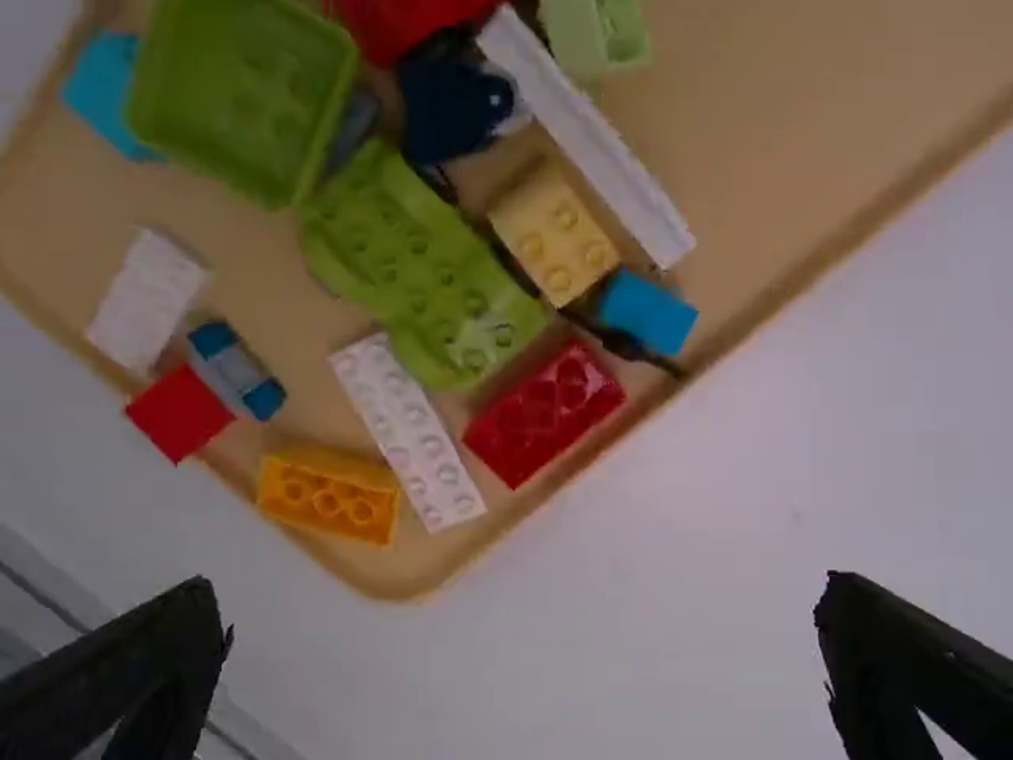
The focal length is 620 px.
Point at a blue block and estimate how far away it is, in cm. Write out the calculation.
Position in the image: (638, 307)
Edge pixels: (606, 290), (687, 336)
Size in the image = sqrt((687 - 606)^2 + (336 - 290)^2) = 93 px
Physical size: about 3.5 cm
Distance = focal length * physical size / size in the image = 620 * 3.5 / 93 = 23.3 cm
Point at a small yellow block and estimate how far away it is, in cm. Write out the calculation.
Position in the image: (543, 220)
Edge pixels: (517, 188), (591, 285)
Size in the image = sqrt((591 - 517)^2 + (285 - 188)^2) = 122 px
Physical size: about 4.7 cm
Distance = focal length * physical size / size in the image = 620 * 4.7 / 122 = 23.9 cm
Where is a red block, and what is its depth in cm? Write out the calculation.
Position in the image: (557, 404)
Edge pixels: (486, 461), (604, 367)
Size in the image = sqrt((604 - 486)^2 + (461 - 367)^2) = 151 px
Physical size: about 6.4 cm
Distance = focal length * physical size / size in the image = 620 * 6.4 / 151 = 26.3 cm
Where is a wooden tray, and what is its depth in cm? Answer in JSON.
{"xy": [793, 119], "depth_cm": 22.7}
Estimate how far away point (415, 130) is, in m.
0.213
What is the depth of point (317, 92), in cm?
21.6
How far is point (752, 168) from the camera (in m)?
0.235
